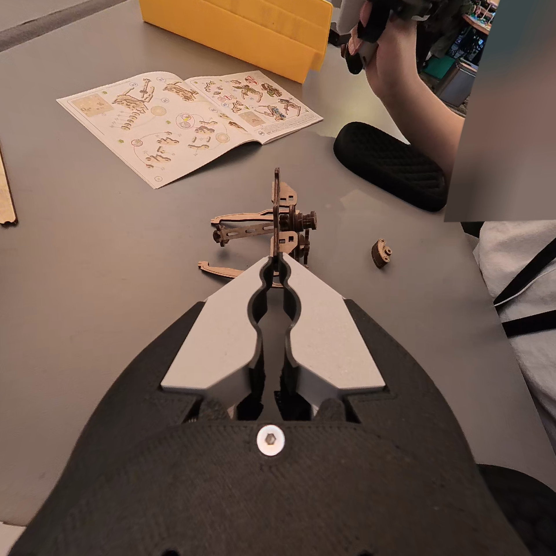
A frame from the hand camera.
The point at 163,190 sits 8.3 inches from the camera.
Between the point at 460,59 and the point at 296,388, the one closer to the camera is the point at 296,388.
A straight line from the point at 212,453 to the point at 460,59 would be 186.1 inches long.
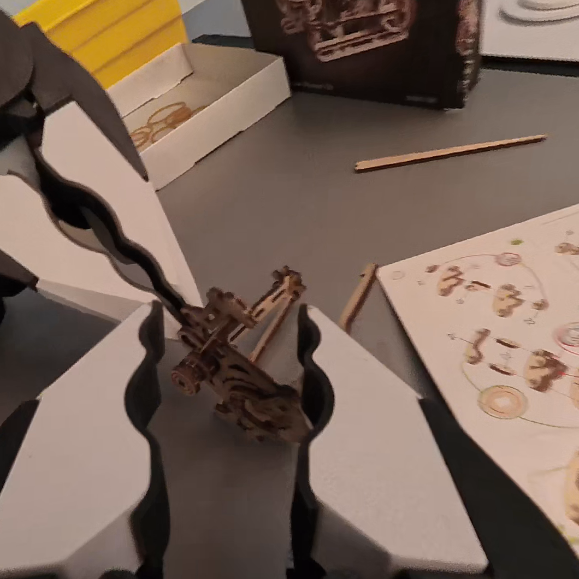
The point at 421,149 sits 12.2 inches from the camera.
Between the point at 228,99 and the point at 107,131, the one closer to the camera is the point at 107,131.
A straight line from the point at 107,131 to the point at 421,149 would be 8.2 inches long.
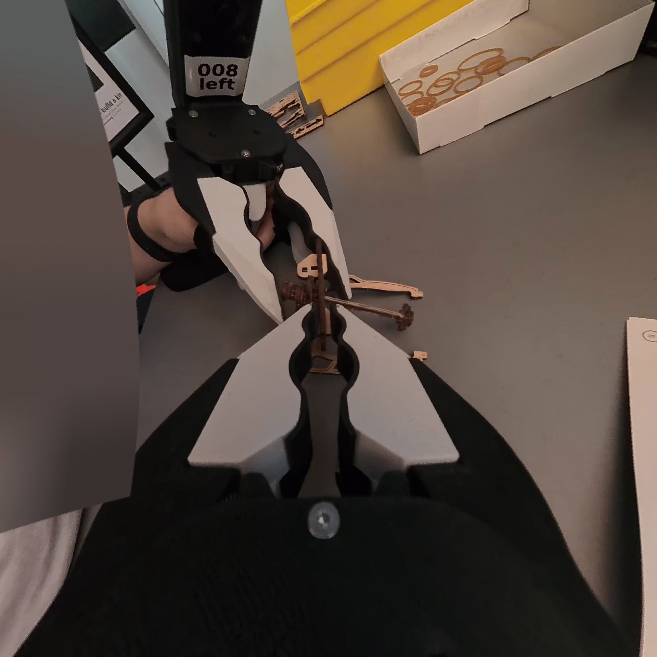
The point at 375,277 sits 8.5 inches from the camera.
Between the point at 271,407 and the point at 597,155, the one closer to the camera is the point at 271,407.
A straight line from the point at 426,224 to the point at 271,407 would be 8.0 inches long.
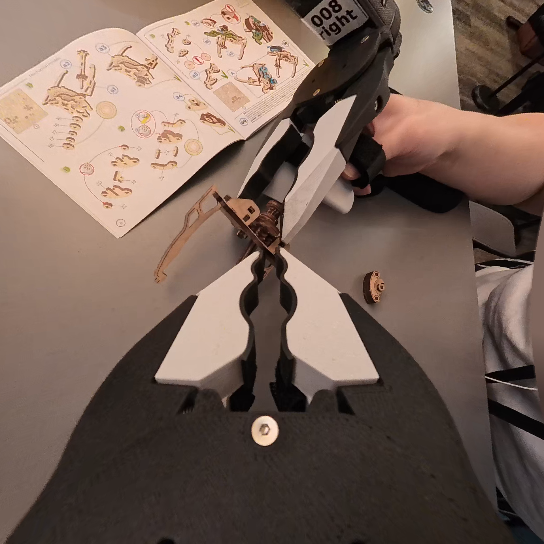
The point at 194,304 sits 3.6 inches from the camera.
Between the point at 504,197 and the point at 503,47, the one closer to the camera is the point at 504,197.
A straight line from the point at 68,134 to the point at 288,94 would be 8.5 inches long.
